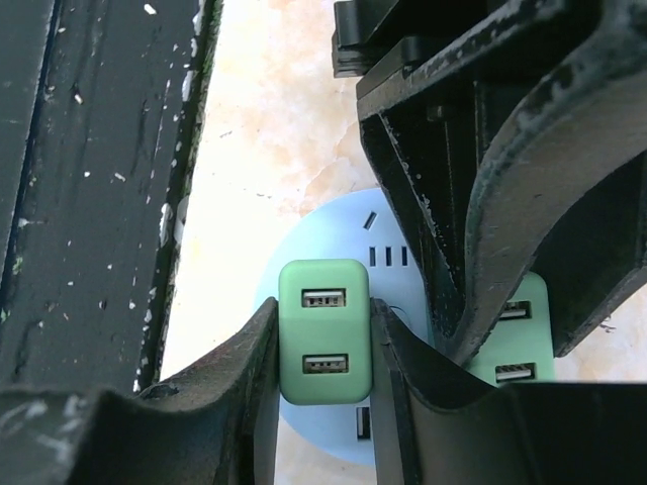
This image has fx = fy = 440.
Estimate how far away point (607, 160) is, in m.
0.054
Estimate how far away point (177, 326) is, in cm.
19.0
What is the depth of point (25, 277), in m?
0.183
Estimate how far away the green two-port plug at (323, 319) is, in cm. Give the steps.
True span ≈ 3.8 cm
Endpoints: (322, 260), (326, 403)
Span in the image = sqrt((326 - 322)^2 + (403 - 260)^2) = 143 px
Distance = focal length * true span / span in the image = 440 * 3.8 / 143 = 11.7 cm
